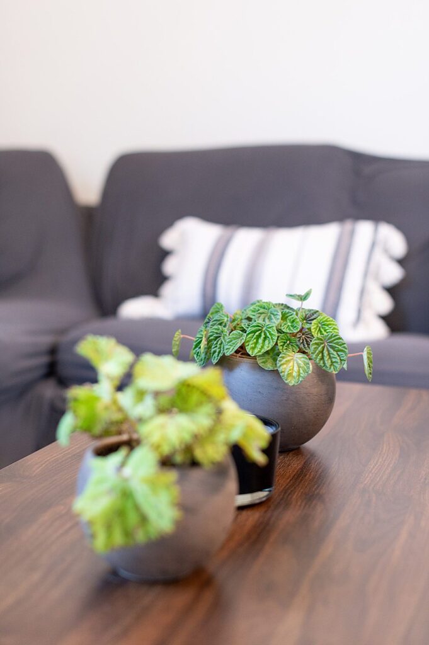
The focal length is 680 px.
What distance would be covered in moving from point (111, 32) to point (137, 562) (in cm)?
224

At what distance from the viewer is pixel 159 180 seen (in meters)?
2.11

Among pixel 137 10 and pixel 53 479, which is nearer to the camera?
pixel 53 479

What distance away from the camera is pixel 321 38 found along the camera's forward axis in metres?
2.10

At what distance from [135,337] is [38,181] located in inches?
34.2

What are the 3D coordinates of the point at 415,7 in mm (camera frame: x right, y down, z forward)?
(586, -919, 1979)

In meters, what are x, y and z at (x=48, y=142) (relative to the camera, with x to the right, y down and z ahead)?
(-0.63, -0.69, 2.58)

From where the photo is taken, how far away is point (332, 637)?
490mm

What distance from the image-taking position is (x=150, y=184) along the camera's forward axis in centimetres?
211

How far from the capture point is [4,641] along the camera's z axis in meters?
0.48

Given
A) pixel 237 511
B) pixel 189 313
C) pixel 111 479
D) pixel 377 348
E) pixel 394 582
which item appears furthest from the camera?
pixel 189 313

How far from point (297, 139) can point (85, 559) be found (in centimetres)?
183

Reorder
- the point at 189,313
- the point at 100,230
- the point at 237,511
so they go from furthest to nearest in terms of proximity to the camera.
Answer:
the point at 100,230
the point at 189,313
the point at 237,511

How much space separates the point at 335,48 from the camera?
6.87ft

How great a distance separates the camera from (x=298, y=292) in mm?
1653

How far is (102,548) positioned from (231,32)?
6.79 feet

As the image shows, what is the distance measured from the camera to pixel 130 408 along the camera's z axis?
0.54m

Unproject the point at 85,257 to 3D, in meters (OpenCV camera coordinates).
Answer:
(-0.43, -0.21, 2.25)

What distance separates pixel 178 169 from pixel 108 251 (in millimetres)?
338

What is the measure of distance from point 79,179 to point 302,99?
90cm

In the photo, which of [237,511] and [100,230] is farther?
[100,230]

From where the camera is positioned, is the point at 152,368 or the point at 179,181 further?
the point at 179,181

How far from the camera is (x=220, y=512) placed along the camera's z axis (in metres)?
0.53
